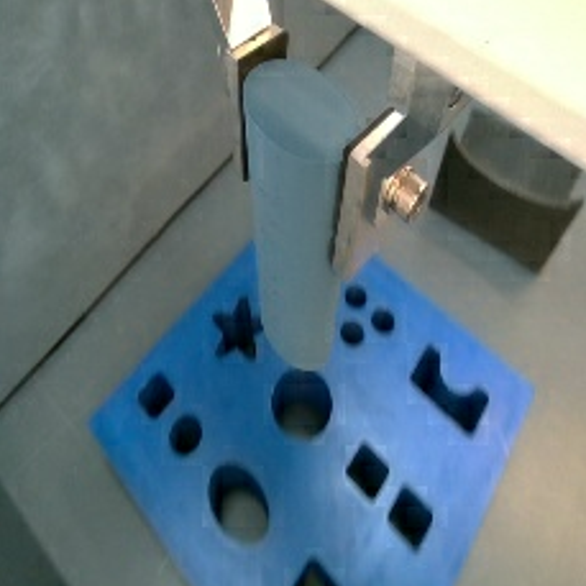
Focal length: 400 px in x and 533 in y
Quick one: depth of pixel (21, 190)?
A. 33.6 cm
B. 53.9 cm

A

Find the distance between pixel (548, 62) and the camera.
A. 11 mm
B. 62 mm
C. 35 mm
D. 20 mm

B

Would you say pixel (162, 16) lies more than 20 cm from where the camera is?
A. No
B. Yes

B

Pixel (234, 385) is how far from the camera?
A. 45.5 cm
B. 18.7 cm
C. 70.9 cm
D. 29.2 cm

D

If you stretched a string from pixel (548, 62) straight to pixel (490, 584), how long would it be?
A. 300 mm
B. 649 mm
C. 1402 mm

A

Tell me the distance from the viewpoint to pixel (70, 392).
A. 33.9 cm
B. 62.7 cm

A

